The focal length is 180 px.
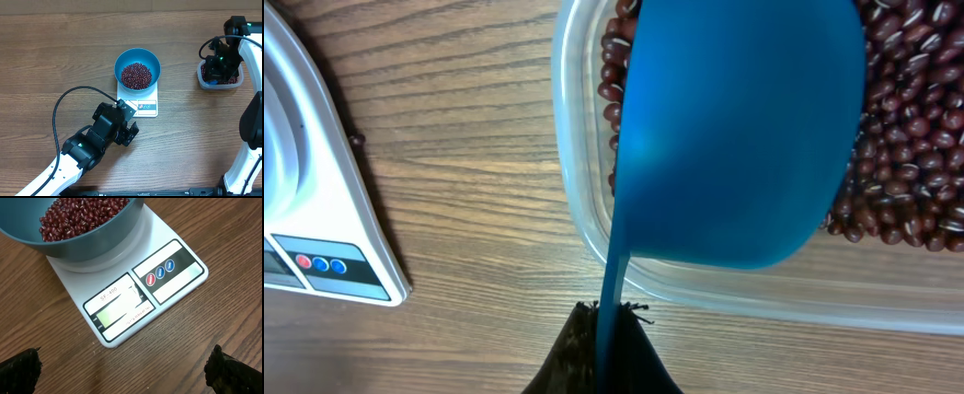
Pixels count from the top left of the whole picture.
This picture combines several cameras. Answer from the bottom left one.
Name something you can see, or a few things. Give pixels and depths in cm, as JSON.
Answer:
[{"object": "bowl", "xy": [88, 243], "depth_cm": 15.3}, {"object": "scale", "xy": [142, 291], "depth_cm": 20.8}]

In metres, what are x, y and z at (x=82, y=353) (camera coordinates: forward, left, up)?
(0.211, 0.059, -0.069)

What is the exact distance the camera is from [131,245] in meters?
0.21

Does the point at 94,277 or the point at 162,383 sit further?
the point at 94,277

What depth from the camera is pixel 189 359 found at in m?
0.20

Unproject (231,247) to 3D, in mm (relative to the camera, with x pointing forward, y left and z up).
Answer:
(230, -130, 63)

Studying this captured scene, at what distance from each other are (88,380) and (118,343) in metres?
0.06

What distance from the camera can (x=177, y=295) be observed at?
0.671 ft

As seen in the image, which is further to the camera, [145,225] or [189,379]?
[145,225]

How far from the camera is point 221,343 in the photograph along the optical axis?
0.644 feet

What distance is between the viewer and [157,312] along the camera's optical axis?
201 mm

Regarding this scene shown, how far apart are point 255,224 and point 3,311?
36.3cm

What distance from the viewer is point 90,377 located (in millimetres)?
202

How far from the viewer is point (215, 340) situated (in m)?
0.20

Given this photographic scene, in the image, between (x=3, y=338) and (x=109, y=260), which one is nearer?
(x=109, y=260)

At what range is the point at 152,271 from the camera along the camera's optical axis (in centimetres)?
21.2

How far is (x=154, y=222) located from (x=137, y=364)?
0.18 meters
